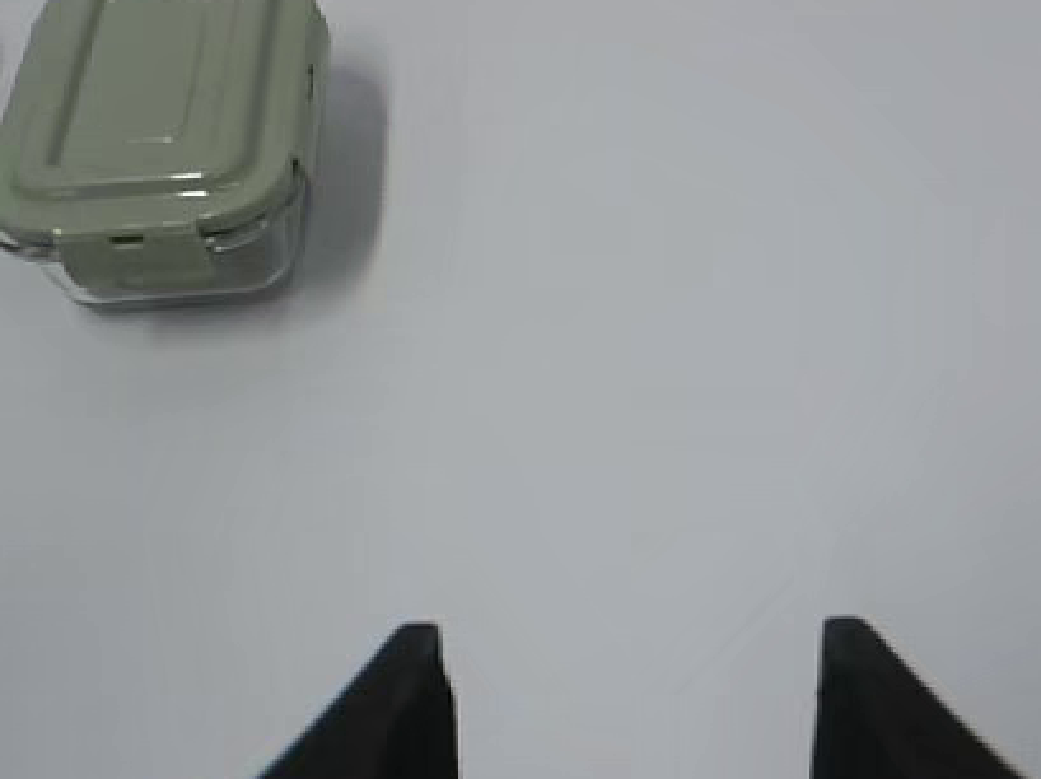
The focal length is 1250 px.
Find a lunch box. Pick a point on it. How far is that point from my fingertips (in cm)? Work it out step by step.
Where the fingertips would meet: pixel (624, 707), depth ≈ 12.1 cm
Lunch box: pixel (156, 123), depth ≈ 41.7 cm
Ahead = object depth − fingertip depth = 41.7 − 12.1 = 29.6 cm
Right of the fingertips ≈ -15.8 cm
Down from the fingertips ≈ -13.2 cm
Total distance = √(ahead² + right² + down²) = √(29.6² + (-15.8)² + (-13.2)²) = 36.1 cm
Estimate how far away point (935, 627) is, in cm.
36.9
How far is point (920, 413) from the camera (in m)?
0.41
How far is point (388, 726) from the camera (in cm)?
9.5
